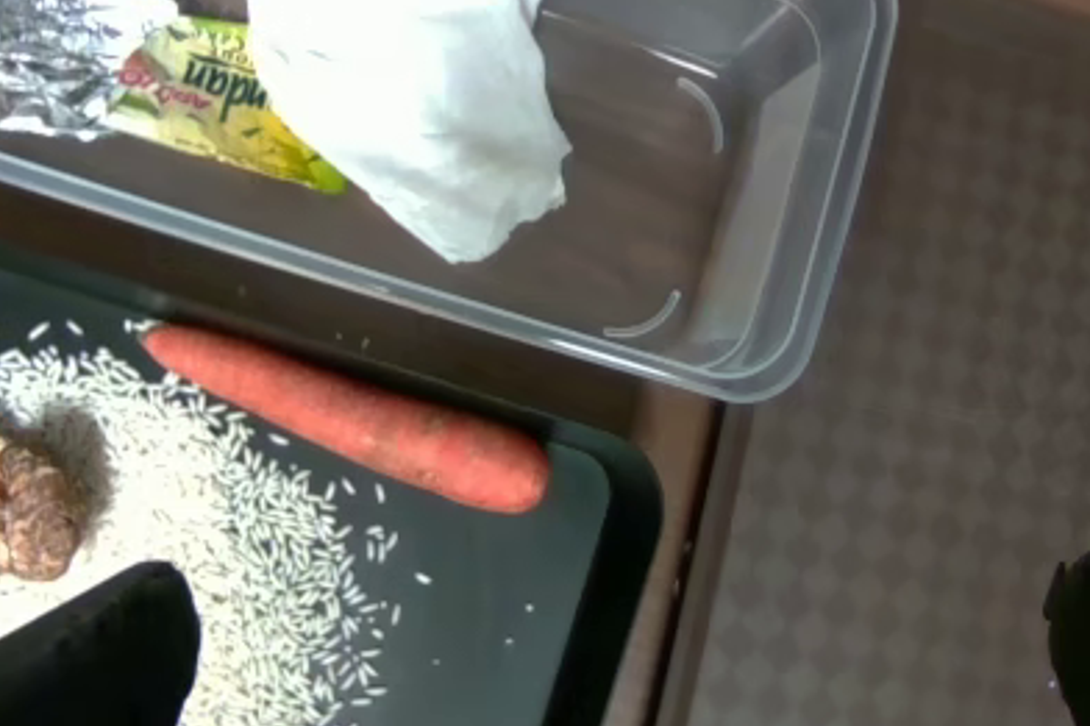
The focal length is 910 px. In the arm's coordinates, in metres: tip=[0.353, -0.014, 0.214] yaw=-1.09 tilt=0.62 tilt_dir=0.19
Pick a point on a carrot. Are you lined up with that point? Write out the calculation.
Carrot: at (449, 452)
Spot straight below the gripper: (499, 470)
Gap right in the image ≈ -0.016 m
Gap up in the image ≈ 0.005 m
Image right, in the arm's axes = (cos(yaw), sin(yaw)) = (cos(-1.09), sin(-1.09)) = (0.462, -0.887)
Image up, in the arm's axes = (-sin(yaw), cos(yaw)) = (0.887, 0.462)
Move = gap right × image right + gap up × image up = -0.016 × (0.462, -0.887) + 0.005 × (0.887, 0.462) = (-0.003, 0.017) m
Goal = tip + move = (0.353, -0.014) + (-0.003, 0.017) = (0.350, 0.003) m
Length of the move = √((-0.003)² + 0.017²) = 0.017 m
Lined up (within 0.02 m)? 0.017 < 0.02, so yes
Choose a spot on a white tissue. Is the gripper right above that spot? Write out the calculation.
White tissue: at (393, 51)
Spot straight below the gripper: (499, 470)
Gap right in the image ≈ -0.038 m
Gap up in the image ≈ 0.133 m
Image right, in the arm's axes = (cos(yaw), sin(yaw)) = (cos(-1.09), sin(-1.09)) = (0.462, -0.887)
Image up, in the arm's axes = (-sin(yaw), cos(yaw)) = (0.887, 0.462)
Move = gap right × image right + gap up × image up = -0.038 × (0.462, -0.887) + 0.133 × (0.887, 0.462) = (0.100, 0.095) m
Goal = tip + move = (0.353, -0.014) + (0.100, 0.095) = (0.453, 0.081) m
Length of the move = √(0.100² + 0.095²) = 0.138 m
Lined up (within 0.02 m)? 0.138 ≥ 0.02, so no
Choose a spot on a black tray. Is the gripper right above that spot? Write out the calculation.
Black tray: at (524, 621)
Spot straight below the gripper: (499, 470)
Gap right in the image ≈ 0.011 m
Gap up in the image ≈ -0.053 m
Image right, in the arm's axes = (cos(yaw), sin(yaw)) = (cos(-1.09), sin(-1.09)) = (0.462, -0.887)
Image up, in the arm's axes = (-sin(yaw), cos(yaw)) = (0.887, 0.462)
Move = gap right × image right + gap up × image up = 0.011 × (0.462, -0.887) + (-0.053) × (0.887, 0.462) = (-0.042, -0.034) m
Goal = tip + move = (0.353, -0.014) + (-0.042, -0.034) = (0.311, -0.048) m
Length of the move = √((-0.042)² + (-0.034)²) = 0.054 m
Lined up (within 0.02 m)? 0.054 ≥ 0.02, so no
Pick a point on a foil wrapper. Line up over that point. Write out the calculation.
Foil wrapper: at (54, 1)
Spot straight below the gripper: (499, 470)
Gap right in the image ≈ -0.143 m
Gap up in the image ≈ 0.145 m
Image right, in the arm's axes = (cos(yaw), sin(yaw)) = (cos(-1.09), sin(-1.09)) = (0.462, -0.887)
Image up, in the arm's axes = (-sin(yaw), cos(yaw)) = (0.887, 0.462)
Move = gap right × image right + gap up × image up = -0.143 × (0.462, -0.887) + 0.145 × (0.887, 0.462) = (0.063, 0.194) m
Goal = tip + move = (0.353, -0.014) + (0.063, 0.194) = (0.416, 0.180) m
Length of the move = √(0.063² + 0.194²) = 0.204 m
Lined up to begin with (within 0.02 m)? 0.204 ≥ 0.02, so no
